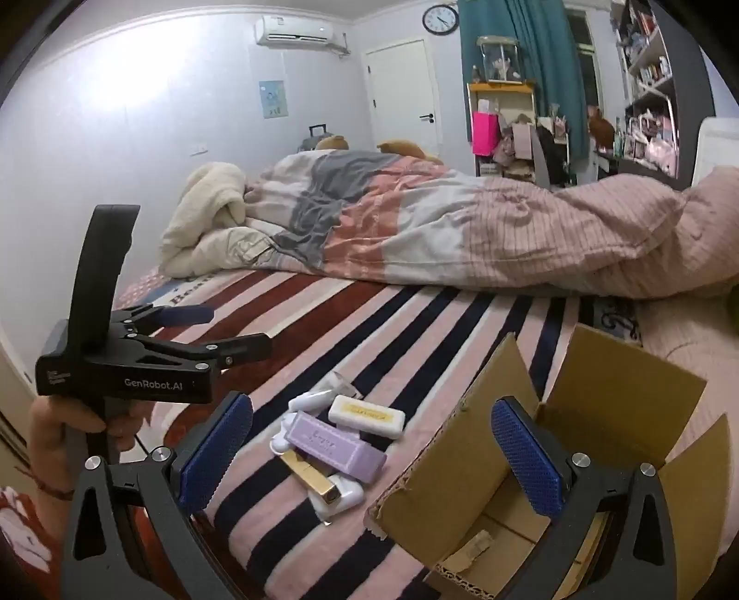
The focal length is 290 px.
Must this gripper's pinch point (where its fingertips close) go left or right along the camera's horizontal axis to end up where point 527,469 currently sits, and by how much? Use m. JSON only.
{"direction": "right", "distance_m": 0.054}

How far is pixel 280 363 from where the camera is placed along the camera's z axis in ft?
1.427

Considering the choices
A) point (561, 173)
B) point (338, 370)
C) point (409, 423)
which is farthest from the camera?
point (561, 173)

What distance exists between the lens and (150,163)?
1.480 meters

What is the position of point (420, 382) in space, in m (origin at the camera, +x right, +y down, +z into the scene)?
(0.067, 0.088, 0.361)

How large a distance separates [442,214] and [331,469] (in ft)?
1.628

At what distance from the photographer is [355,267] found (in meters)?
0.624

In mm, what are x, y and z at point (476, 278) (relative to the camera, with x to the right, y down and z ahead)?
(192, -65, 480)

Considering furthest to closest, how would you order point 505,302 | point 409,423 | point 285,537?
point 505,302 → point 409,423 → point 285,537

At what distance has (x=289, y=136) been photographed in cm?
226.9

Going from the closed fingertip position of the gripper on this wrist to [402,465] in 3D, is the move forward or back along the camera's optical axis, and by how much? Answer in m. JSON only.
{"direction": "forward", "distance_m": 0.142}

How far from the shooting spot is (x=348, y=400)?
0.323 m

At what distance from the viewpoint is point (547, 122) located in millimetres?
1328

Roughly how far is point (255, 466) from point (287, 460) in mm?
56

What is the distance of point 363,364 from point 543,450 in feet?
1.116

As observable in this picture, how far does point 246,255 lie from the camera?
2.426 ft

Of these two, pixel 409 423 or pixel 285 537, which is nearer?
pixel 285 537

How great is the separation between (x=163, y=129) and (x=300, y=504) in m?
2.566

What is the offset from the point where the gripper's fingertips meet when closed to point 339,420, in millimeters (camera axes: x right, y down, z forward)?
(-34, 84, 179)

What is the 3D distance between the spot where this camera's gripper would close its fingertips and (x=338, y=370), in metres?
0.280

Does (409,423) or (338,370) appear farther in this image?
(338,370)

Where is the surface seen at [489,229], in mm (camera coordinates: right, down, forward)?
(220, -155, 470)

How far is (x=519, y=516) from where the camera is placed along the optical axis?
18.7 centimetres

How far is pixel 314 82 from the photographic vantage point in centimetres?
221.9

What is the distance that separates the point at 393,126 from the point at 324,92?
3.242 ft

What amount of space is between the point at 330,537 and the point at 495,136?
2737 millimetres
